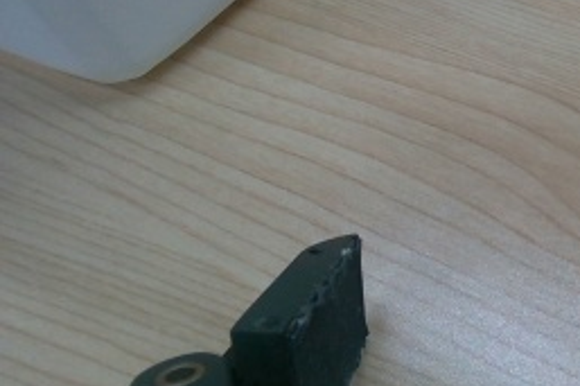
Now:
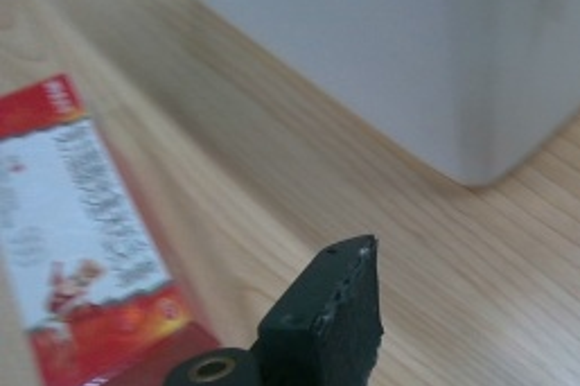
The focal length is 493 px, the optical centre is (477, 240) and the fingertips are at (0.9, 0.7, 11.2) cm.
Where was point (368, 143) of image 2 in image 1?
out of view
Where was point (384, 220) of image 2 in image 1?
[6, 152]
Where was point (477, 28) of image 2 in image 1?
out of view
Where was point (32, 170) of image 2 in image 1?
out of view
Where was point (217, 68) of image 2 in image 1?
out of view
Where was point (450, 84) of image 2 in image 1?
out of view
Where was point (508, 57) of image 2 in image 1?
out of view
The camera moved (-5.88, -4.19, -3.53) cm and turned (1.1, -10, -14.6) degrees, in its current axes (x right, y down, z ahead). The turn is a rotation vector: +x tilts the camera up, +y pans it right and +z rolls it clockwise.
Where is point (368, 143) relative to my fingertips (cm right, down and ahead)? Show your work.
In image 1: out of view, so can't triangulate
Estimated depth ≈ 20.7 cm
Right of the camera = (x - centre x) · depth / focal length = (368 - 477) · 20.7 / 493 = -4.6 cm
Down from the camera = (y - centre y) · depth / focal length = (143 - 240) · 20.7 / 493 = -4.1 cm
Offset = (right, down, depth) - fingertips = (-4.6, -4.1, 20.7) - (0.9, 0.7, 11.2) = (-5.5, -4.8, 9.5) cm
Between the fingers? no
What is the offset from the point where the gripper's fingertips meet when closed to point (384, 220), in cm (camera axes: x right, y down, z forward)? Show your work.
In image 1: (6, 152)
Lens distortion: small
Corrected for the turn = (6, 152) rotated by (-1.1, 10, 14.6) degrees = (179, 82)
Shift in x = 179 - 384 = -205 px
Pixels from centre = 179 - 477 = -298 px
Depth = (focal length · move right - pixels from centre · move ahead) / shift = (493 · (-5.88) - (-298) · (-3.53)) / (-205) = (-2898.84 - 1051.94) / (-205) = -3950.78 / (-205) = 19.3 cm
Right of the camera = (x - centre x) · depth / focal length = (384 - 477) · 19.3 / 493 = -3.6 cm
Down from the camera = (y - centre y) · depth / focal length = (220 - 240) · 19.3 / 493 = -0.8 cm
Offset = (right, down, depth) - fingertips = (-3.6, -0.8, 19.3) - (0.9, 0.7, 11.2) = (-4.5, -1.5, 8.1) cm
Between the fingers? no
